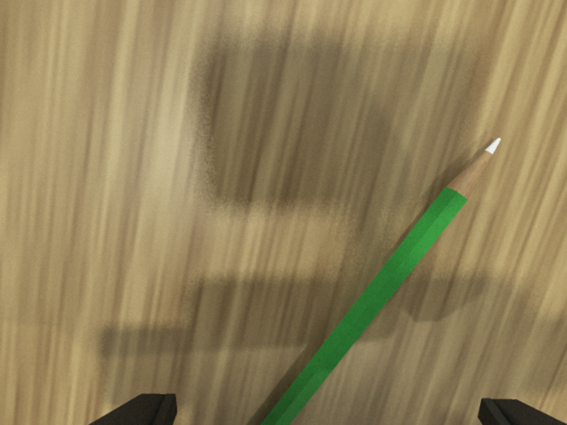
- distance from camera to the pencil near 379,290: 3.5 inches
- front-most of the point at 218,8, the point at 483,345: the point at 218,8
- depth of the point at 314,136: 3.4 inches
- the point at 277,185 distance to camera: 3.5 inches
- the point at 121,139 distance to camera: 3.3 inches
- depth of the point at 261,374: 4.0 inches
